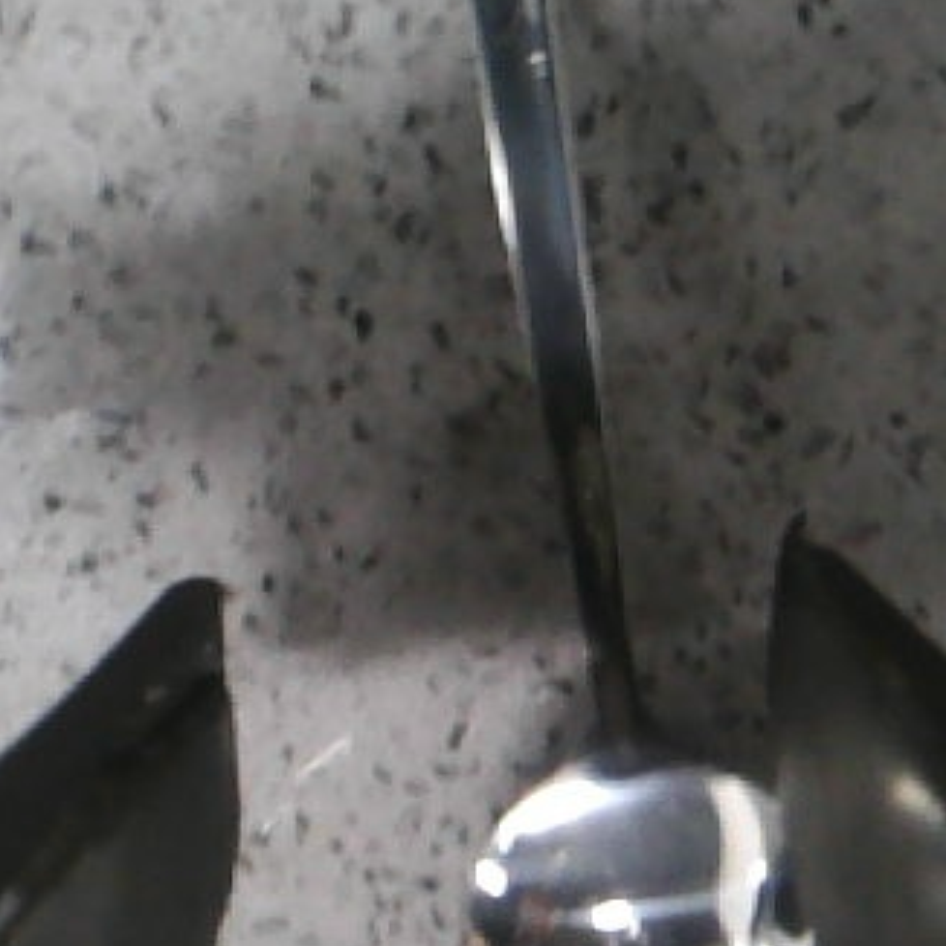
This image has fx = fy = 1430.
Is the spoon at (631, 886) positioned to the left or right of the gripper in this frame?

right

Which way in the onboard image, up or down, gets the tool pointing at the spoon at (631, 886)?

down

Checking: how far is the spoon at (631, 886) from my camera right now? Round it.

14 centimeters

